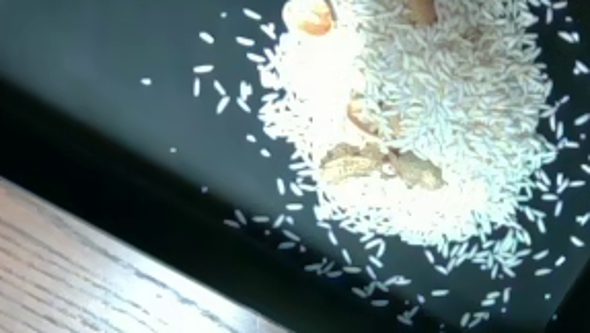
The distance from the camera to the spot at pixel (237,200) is 26 centimeters.
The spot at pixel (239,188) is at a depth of 26 centimeters.
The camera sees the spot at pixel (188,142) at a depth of 26 centimeters.
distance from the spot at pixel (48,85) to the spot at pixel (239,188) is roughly 8 centimeters
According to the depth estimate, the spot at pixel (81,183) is 25 centimeters from the camera.
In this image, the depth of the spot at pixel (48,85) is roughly 26 centimeters.
